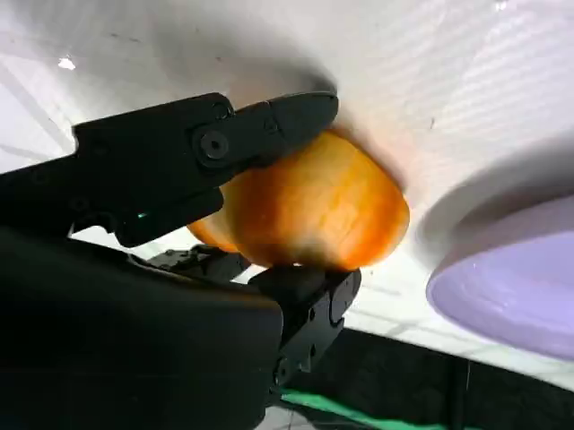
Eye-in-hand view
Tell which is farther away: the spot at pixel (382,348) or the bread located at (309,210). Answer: spot at pixel (382,348)
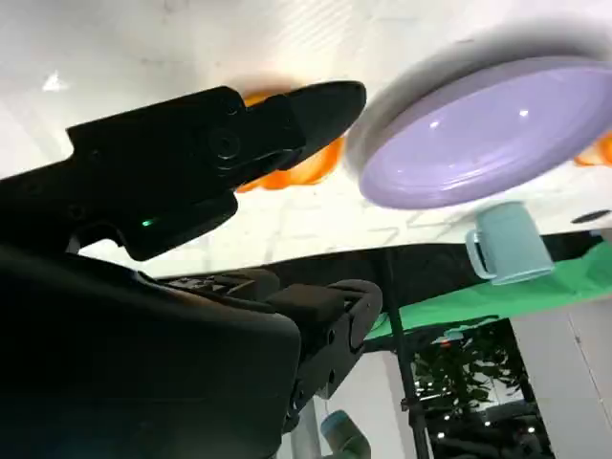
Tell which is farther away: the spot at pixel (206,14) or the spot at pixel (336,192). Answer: spot at pixel (336,192)
